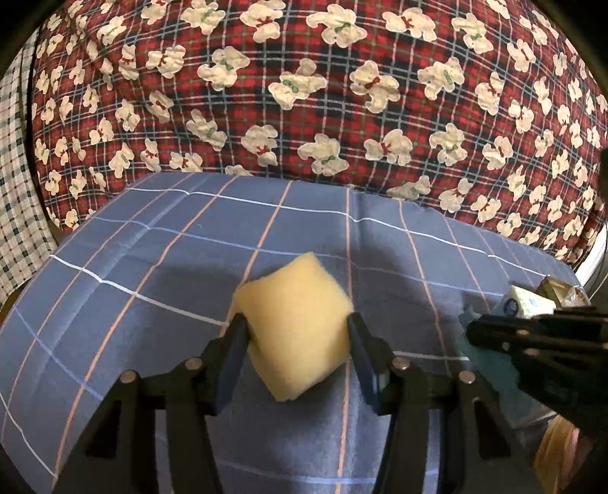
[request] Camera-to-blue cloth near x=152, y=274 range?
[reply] 18.3 cm.
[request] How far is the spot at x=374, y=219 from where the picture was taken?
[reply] 29.4 cm.
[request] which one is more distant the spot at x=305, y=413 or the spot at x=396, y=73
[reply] The spot at x=396, y=73.
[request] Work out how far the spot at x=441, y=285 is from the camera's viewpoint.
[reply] 21.6 cm.
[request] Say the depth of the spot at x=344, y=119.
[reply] 27.2 cm.
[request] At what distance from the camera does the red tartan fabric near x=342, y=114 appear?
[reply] 26.7 cm.
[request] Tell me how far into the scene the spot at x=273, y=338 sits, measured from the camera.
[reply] 10.2 cm.
